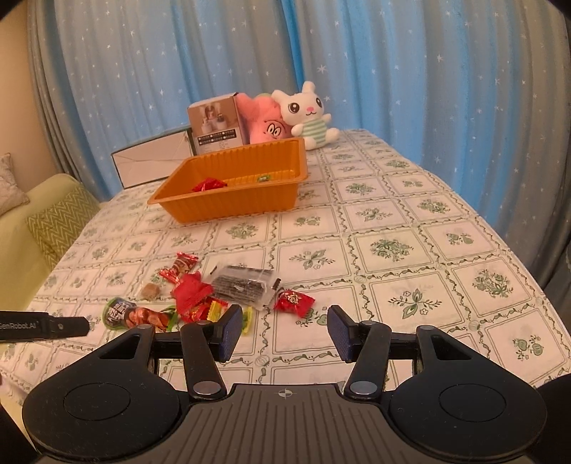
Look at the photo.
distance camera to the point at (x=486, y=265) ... 10.0 inches
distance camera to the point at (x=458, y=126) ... 27.6 inches
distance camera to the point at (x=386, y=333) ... 3.3 inches
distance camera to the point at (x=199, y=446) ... 1.5 inches
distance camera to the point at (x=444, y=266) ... 10.7 inches
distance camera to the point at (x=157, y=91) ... 34.8 inches
